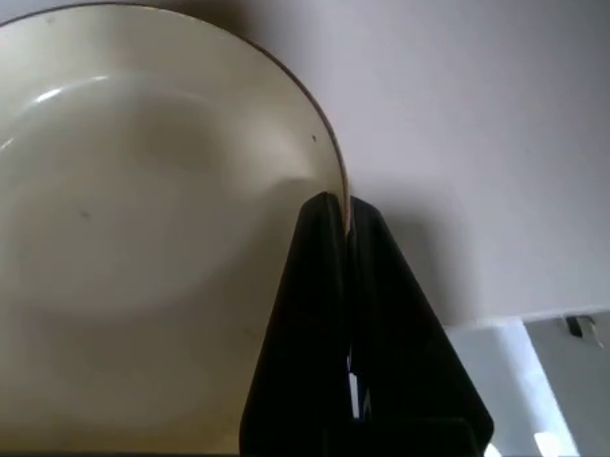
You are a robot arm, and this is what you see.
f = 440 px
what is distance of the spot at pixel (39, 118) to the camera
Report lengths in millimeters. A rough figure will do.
172
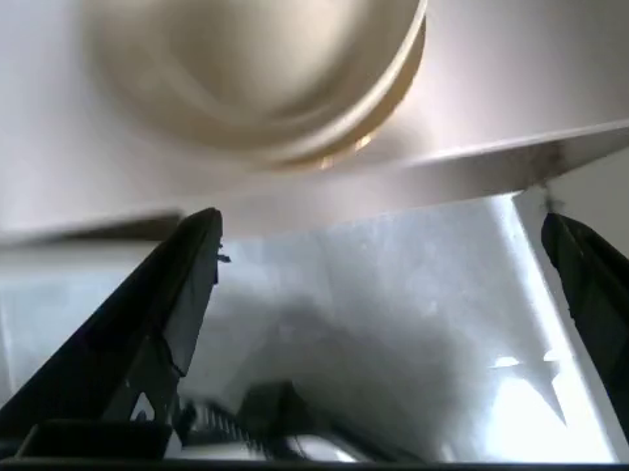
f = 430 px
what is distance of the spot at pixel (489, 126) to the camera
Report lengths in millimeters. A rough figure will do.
212
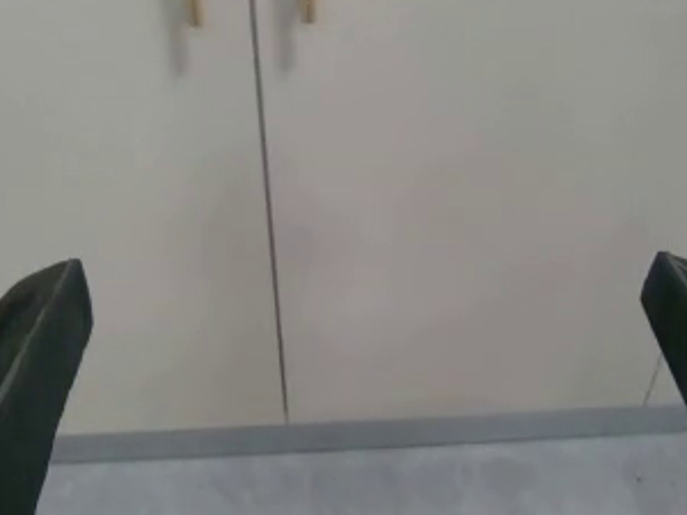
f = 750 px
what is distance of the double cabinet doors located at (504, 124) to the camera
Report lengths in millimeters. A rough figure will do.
609
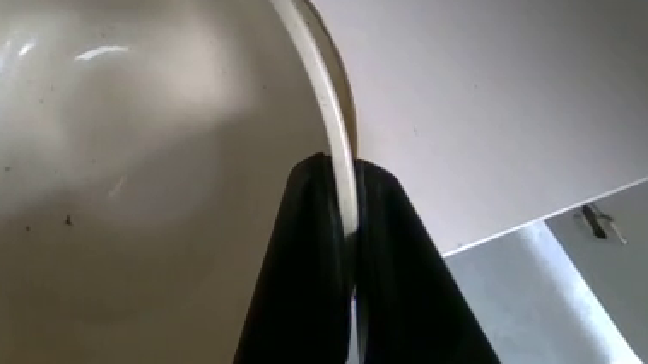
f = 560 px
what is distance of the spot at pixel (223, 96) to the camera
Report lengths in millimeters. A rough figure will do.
176
